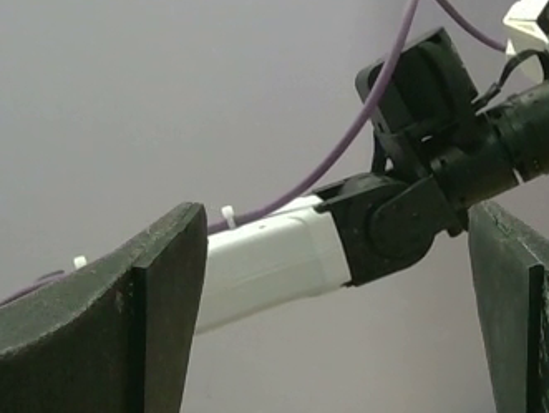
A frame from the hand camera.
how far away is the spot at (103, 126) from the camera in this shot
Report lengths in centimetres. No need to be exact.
75cm
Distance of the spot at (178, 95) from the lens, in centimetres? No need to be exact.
76cm
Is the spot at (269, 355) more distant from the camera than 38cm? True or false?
true
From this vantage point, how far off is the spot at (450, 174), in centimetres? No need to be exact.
42cm
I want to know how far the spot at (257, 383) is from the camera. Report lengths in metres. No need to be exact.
0.79m
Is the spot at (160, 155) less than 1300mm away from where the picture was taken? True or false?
true
